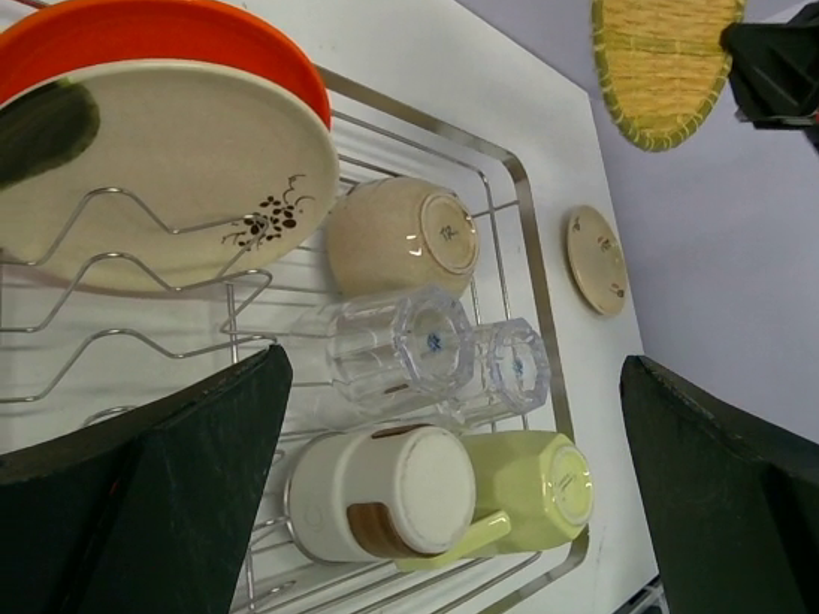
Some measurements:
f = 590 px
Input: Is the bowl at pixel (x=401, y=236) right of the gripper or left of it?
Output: Left
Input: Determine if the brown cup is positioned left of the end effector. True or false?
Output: True
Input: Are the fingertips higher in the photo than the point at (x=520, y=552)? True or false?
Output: True
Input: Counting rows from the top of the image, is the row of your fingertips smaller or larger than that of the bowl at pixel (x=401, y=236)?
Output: Larger
